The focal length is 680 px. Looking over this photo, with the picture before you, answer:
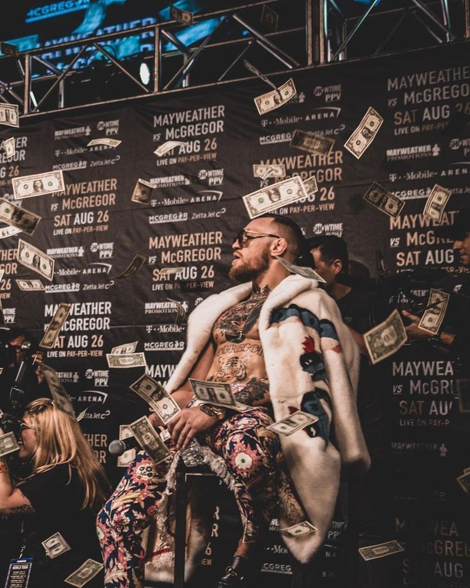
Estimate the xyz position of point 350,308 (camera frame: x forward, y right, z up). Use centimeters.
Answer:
(346, 58, -7)

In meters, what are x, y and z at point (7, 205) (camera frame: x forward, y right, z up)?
(4.16, -1.39, 0.54)

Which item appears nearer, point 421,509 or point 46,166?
point 421,509

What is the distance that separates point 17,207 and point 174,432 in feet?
6.61

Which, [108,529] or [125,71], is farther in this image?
[125,71]

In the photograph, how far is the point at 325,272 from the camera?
11.6 ft

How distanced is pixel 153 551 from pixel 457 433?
146cm

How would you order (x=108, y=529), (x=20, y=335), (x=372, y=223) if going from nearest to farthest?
(x=108, y=529), (x=372, y=223), (x=20, y=335)

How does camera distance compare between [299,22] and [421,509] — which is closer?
[421,509]

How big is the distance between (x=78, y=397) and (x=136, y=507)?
142 cm

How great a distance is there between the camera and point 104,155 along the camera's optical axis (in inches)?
167

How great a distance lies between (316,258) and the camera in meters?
3.54

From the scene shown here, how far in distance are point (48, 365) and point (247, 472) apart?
1.99 meters

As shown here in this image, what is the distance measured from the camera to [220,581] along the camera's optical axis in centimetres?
243

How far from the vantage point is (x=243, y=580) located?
2.44 m

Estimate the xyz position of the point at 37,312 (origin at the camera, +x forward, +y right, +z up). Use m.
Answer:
(4.25, -1.23, -0.11)

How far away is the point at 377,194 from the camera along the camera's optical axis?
3.48 meters

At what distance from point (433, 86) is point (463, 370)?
150 centimetres

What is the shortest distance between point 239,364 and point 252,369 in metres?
0.06

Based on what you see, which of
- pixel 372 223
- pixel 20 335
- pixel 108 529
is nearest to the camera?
pixel 108 529

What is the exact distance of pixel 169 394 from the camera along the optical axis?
124 inches

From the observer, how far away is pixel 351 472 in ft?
9.32

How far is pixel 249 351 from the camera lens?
9.96 feet
